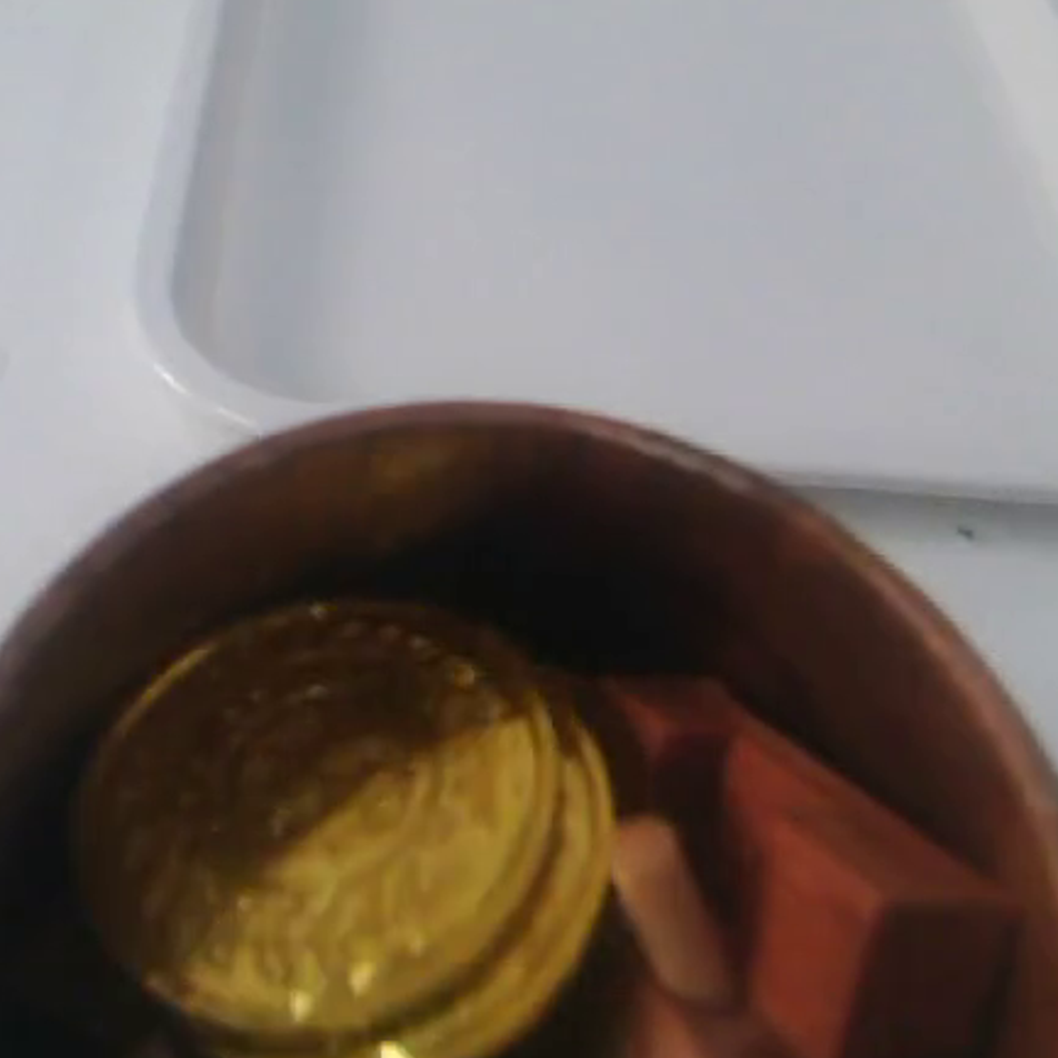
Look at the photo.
**If a marble started at the white tray near (846,235) and rolled straight toward the right edge of the photo, would it cross the photo's centre line?**
no

**If a grasp were aimed at the exact centre of this view, on which side of the white tray near (846,235) would the gripper close, left or right?**
left

**To lose sight of the gold embossed coin near (313,834) as quickly as possible by panning, which way should the camera go, right or left?**
right

